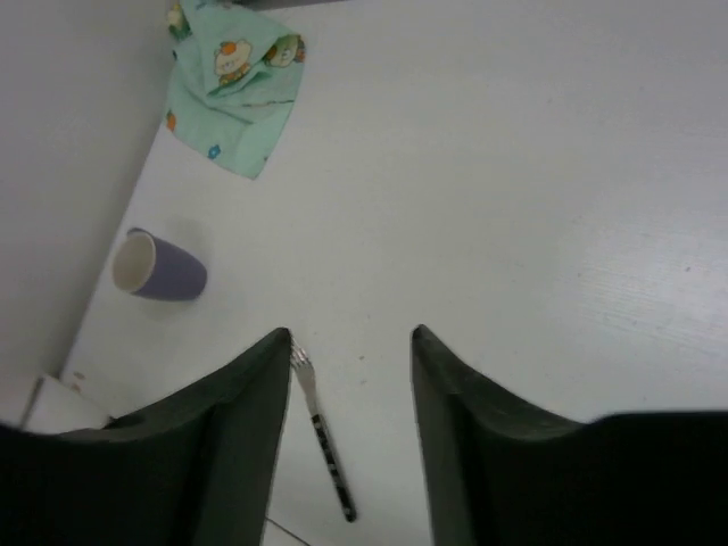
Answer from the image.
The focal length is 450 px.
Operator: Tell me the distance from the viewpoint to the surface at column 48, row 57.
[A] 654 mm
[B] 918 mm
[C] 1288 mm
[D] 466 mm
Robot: [A] 654 mm
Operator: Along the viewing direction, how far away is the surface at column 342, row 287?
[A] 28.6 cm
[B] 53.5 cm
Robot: [B] 53.5 cm
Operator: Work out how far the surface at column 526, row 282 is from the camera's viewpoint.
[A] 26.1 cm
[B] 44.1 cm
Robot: [B] 44.1 cm
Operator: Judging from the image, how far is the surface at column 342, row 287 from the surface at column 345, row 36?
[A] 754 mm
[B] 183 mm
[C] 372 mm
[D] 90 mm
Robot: [C] 372 mm
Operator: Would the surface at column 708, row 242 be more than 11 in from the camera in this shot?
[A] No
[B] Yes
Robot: [B] Yes
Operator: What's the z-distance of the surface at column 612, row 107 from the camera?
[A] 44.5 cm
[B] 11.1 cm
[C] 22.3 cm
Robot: [A] 44.5 cm
